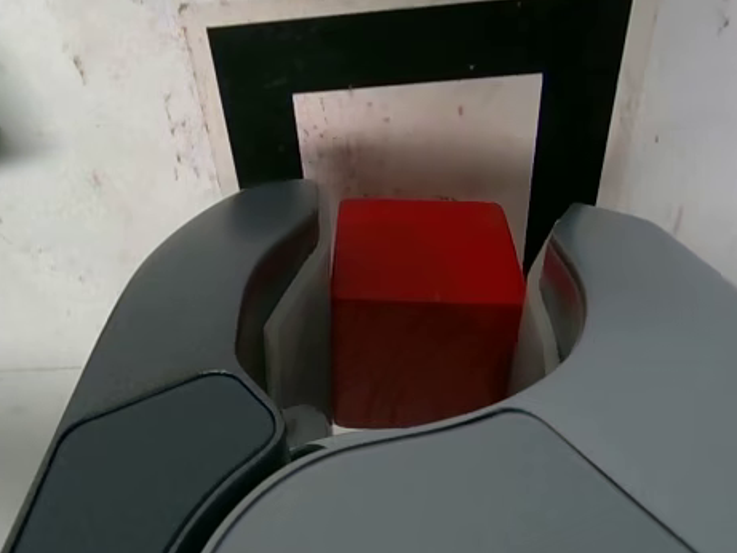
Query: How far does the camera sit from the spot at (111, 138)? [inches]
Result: The depth is 6.3 in.
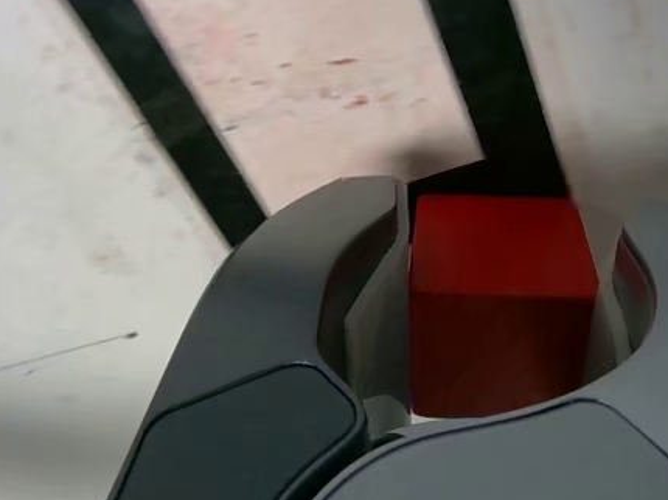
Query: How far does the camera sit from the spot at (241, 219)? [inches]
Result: The depth is 7.0 in.
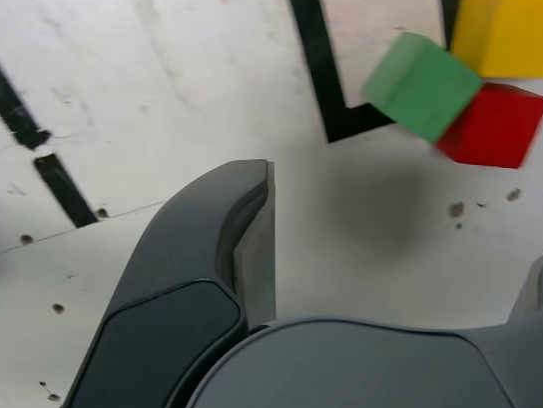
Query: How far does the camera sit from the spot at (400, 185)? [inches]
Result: The depth is 10.7 in.
